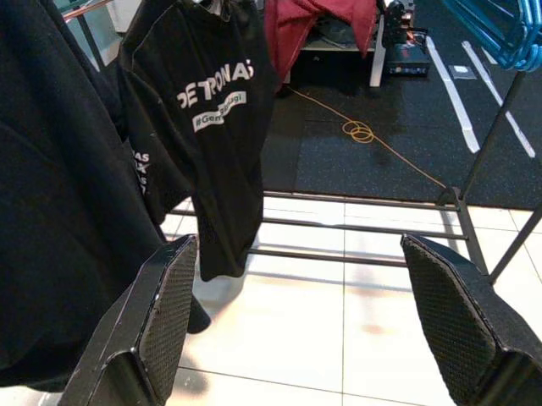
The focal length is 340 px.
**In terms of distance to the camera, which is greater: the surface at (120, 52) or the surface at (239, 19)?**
surface at (239, 19)

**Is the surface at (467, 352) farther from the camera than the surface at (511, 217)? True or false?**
False.

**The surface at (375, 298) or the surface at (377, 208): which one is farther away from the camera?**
surface at (377, 208)

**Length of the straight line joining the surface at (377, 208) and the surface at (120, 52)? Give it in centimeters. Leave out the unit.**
98.5

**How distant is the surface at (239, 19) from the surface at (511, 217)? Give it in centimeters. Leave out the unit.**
109.1

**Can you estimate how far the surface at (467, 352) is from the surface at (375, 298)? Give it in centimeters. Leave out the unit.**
96.2

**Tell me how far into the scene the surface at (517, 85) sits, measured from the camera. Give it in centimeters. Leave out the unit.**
75.9

